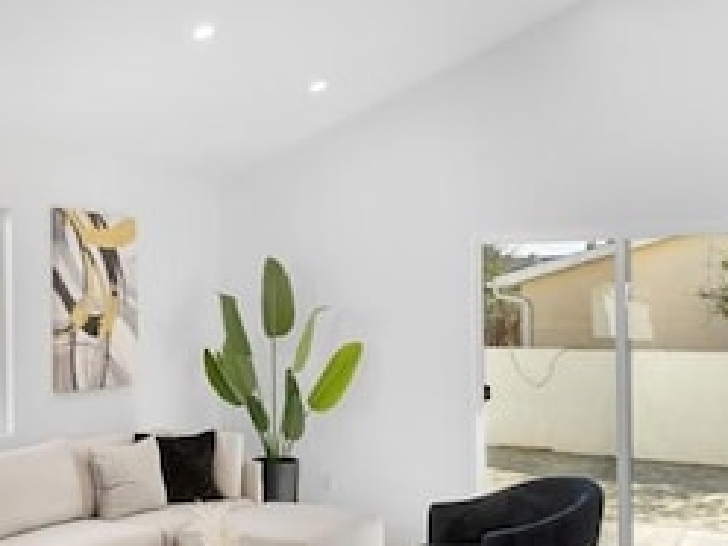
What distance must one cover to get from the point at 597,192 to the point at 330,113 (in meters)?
1.76

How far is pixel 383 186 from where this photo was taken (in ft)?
21.9

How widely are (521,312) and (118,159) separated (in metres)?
2.70

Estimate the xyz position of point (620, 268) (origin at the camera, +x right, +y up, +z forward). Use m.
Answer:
(1.49, 0.02, 6.02)

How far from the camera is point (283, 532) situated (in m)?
4.97

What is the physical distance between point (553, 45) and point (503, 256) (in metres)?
1.32

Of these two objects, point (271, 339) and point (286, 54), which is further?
point (271, 339)

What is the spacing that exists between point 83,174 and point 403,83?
2127 millimetres

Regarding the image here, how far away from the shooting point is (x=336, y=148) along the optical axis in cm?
681

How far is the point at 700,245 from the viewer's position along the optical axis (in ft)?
19.3

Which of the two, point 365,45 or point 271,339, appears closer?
point 365,45

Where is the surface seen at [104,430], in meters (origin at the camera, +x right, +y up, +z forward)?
(-1.60, -0.97, 5.95)

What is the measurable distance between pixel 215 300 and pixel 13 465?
2532mm

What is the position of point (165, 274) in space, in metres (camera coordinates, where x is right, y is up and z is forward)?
(-1.34, -0.01, 6.59)

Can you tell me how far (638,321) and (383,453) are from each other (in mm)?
1843

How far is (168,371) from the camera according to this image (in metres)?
6.58

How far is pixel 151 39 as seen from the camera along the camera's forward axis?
4828 millimetres

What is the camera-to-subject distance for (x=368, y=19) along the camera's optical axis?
5.41 m

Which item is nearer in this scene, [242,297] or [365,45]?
[365,45]

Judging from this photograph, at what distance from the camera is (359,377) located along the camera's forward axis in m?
6.68

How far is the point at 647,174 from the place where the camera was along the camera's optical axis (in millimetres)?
6009
